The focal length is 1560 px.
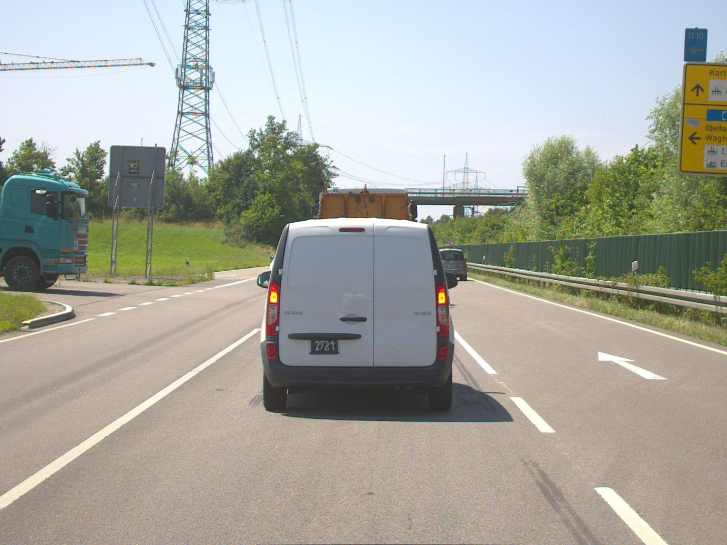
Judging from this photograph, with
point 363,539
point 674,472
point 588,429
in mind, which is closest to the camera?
point 363,539

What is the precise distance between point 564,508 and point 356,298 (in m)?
4.83

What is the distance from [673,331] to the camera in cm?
2933

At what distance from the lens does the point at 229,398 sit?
1560 centimetres

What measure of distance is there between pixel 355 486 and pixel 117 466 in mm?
1834

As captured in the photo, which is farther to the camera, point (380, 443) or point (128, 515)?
point (380, 443)

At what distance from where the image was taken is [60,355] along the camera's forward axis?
21.3 meters

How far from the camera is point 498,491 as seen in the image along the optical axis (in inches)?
389

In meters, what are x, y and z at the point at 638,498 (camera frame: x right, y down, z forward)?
(1.68, 1.38, 9.53)

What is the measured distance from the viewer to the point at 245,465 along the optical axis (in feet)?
35.5

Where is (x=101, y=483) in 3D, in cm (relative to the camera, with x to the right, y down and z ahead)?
(-169, 134, 1003)

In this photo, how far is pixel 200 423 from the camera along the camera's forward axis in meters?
13.4

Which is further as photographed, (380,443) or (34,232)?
(34,232)

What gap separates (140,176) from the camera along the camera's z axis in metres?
65.0

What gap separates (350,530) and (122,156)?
57.8m

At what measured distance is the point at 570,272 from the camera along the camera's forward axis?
172 feet

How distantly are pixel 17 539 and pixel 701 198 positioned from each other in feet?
127

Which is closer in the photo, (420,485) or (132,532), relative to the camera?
(132,532)

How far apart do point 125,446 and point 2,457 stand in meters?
1.00

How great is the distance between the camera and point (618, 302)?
40.9 metres

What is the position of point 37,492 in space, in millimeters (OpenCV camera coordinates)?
(-2011, 1350, 9620)

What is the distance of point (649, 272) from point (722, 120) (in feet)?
15.1

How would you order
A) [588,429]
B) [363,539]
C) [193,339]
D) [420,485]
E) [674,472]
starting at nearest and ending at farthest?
[363,539]
[420,485]
[674,472]
[588,429]
[193,339]
